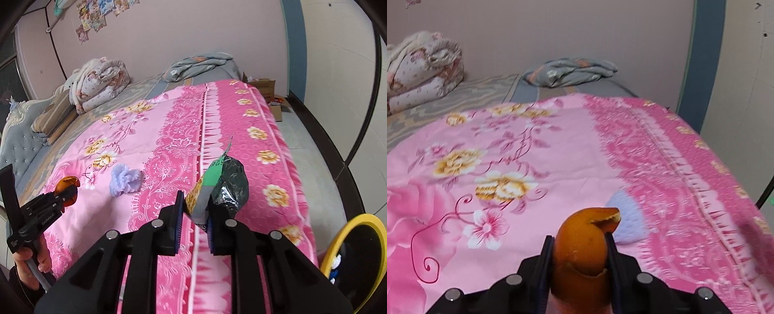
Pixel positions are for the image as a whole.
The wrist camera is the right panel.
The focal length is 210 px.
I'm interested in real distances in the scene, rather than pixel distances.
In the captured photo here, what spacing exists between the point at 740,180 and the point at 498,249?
129.9 cm

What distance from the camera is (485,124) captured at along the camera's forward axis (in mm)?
510

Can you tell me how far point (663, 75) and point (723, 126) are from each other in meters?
0.667

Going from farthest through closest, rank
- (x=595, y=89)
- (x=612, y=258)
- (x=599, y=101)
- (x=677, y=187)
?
(x=595, y=89) → (x=599, y=101) → (x=677, y=187) → (x=612, y=258)

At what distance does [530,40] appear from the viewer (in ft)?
4.373

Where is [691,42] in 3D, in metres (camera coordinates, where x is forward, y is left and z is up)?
(1.331, -0.908, 1.003)

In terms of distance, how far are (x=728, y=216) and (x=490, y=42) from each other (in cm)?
171.0

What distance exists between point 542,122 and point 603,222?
426 mm

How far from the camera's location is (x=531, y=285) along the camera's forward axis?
2.60 inches

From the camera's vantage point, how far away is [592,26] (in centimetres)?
130.5

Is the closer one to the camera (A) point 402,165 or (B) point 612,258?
(B) point 612,258

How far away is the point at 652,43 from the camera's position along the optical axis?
4.528 feet

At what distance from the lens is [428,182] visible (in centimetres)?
28.8

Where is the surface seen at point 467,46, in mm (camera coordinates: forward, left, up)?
(1272, 873, 924)

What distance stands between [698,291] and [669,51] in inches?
70.06

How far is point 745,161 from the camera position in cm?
91.8

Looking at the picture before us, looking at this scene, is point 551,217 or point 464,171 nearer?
point 551,217

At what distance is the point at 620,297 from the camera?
0.061 metres

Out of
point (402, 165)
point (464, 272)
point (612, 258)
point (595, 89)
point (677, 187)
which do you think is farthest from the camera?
point (595, 89)

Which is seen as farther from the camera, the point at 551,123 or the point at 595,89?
the point at 595,89

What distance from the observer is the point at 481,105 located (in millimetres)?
817

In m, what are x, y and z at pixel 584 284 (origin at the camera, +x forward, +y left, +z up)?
(0.077, -0.002, -0.056)

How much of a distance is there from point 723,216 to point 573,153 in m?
0.291
